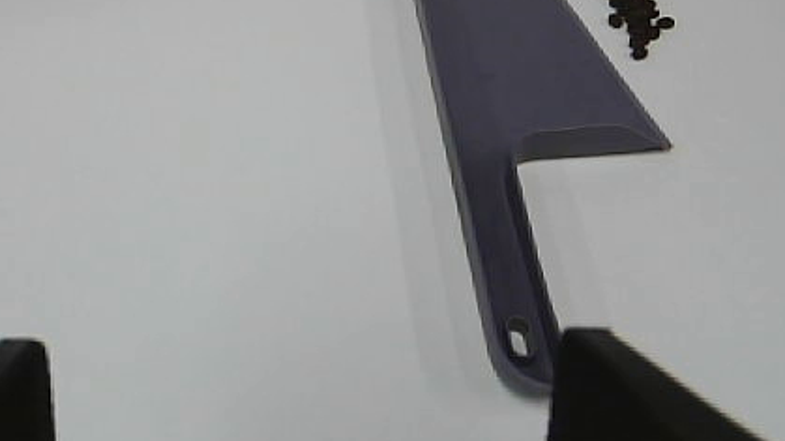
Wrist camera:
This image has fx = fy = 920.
Input: How far is it from the fingertips to the dustpan at (x=525, y=85)? Roughly is fine.
Output: 16 inches
